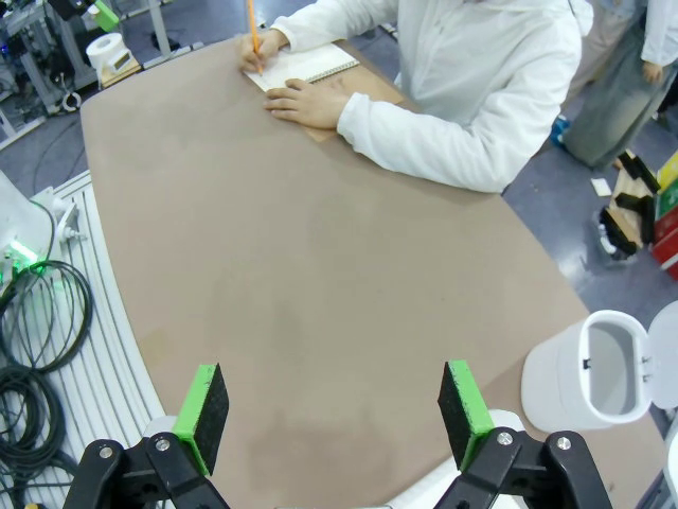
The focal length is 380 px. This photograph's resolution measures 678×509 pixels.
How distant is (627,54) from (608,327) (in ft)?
5.208

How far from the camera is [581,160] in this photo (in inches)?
75.04

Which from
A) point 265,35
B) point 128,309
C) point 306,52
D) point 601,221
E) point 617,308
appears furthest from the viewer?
point 601,221

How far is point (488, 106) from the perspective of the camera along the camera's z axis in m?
0.546

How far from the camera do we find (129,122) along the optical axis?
62.6 cm

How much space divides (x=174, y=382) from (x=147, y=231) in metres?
0.230

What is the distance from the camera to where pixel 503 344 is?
0.491 meters

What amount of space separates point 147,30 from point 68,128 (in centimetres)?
107.2

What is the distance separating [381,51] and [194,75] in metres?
1.755

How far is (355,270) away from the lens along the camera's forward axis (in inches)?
20.65

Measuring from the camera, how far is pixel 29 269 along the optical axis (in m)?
0.587

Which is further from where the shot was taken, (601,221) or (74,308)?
(601,221)

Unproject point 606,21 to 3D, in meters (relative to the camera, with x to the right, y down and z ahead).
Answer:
(1.130, -1.023, 1.113)

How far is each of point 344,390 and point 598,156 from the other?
2.091m

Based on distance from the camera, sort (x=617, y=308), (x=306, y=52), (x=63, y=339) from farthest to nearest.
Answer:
1. (x=617, y=308)
2. (x=306, y=52)
3. (x=63, y=339)

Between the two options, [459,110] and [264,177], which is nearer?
[264,177]

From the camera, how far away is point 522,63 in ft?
1.674

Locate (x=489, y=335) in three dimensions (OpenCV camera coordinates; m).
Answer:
(0.204, 0.100, 0.495)

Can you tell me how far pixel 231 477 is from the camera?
39.4cm

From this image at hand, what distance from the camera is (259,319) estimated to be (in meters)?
0.484

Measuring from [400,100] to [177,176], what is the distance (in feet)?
1.411

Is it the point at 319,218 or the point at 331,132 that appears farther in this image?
the point at 331,132

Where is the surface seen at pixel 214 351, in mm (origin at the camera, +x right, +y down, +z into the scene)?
(-159, 112, 461)
